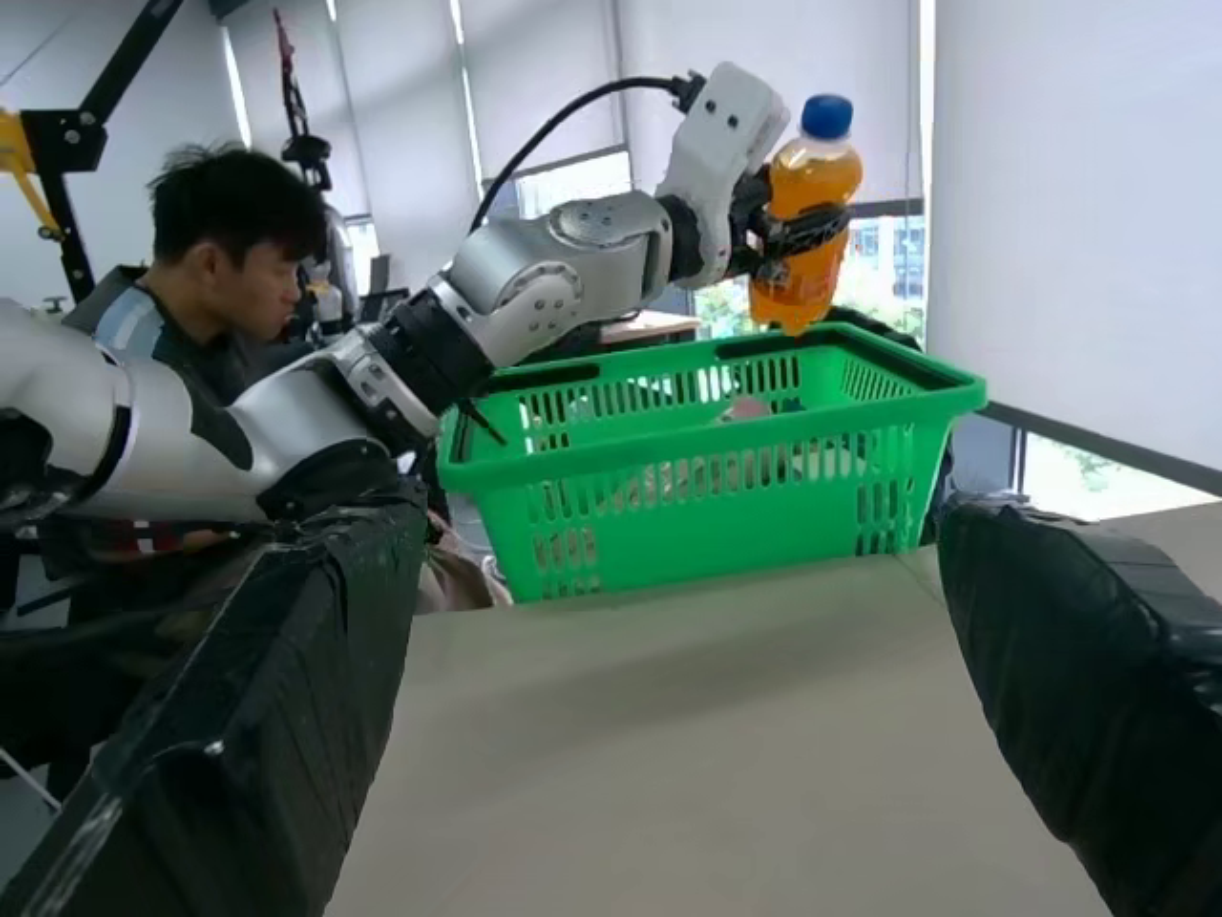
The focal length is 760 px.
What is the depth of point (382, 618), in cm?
8.3
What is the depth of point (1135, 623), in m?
0.065
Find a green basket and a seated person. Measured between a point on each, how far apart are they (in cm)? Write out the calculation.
Green basket: at (707, 474), depth ≈ 52.8 cm
Seated person: at (226, 258), depth ≈ 92.0 cm
Offset in the image plane ≈ 59.3 cm
Depth offset = 92.0 - 52.8 = 39.2 cm
Total distance = √(offset in the image plane² + depth offset²) = √(59.3² + 39.2²) = 71.1 cm
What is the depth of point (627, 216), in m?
0.372
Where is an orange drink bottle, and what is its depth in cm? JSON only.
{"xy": [810, 283], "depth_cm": 51.3}
